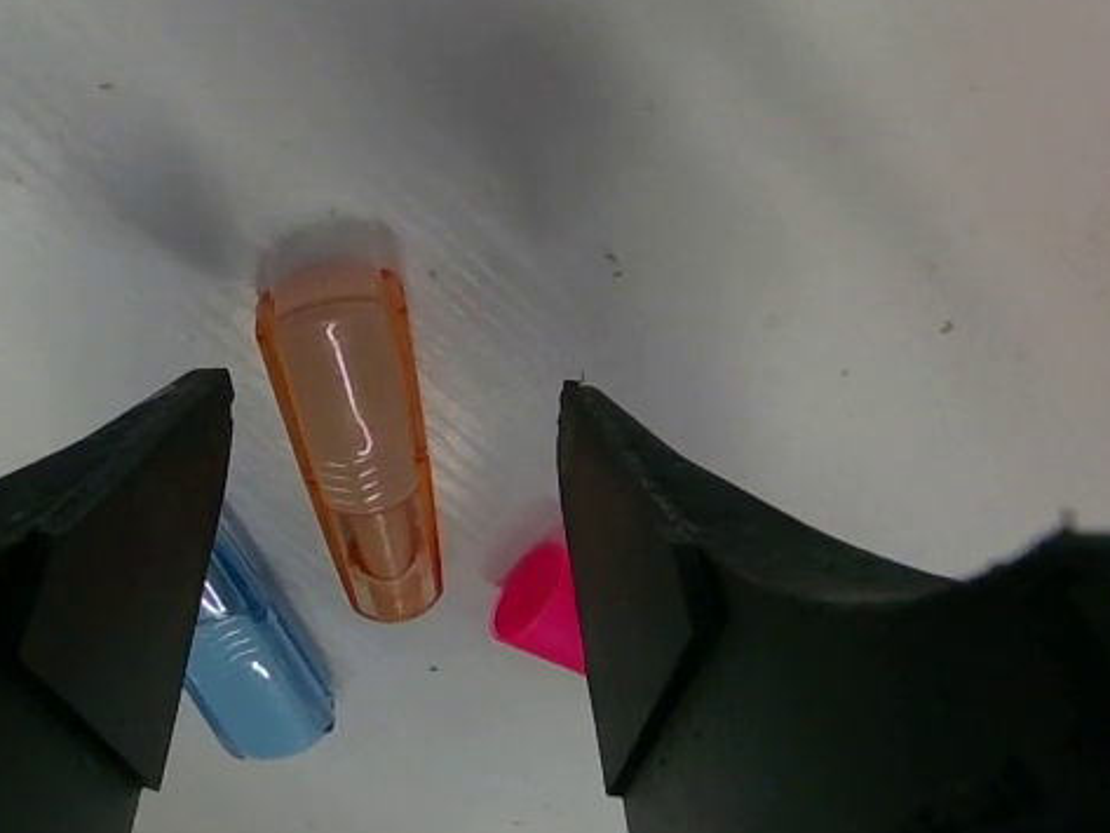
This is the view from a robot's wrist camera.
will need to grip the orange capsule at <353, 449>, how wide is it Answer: 0.025 m
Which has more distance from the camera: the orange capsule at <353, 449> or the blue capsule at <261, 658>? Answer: The farther one is the blue capsule.
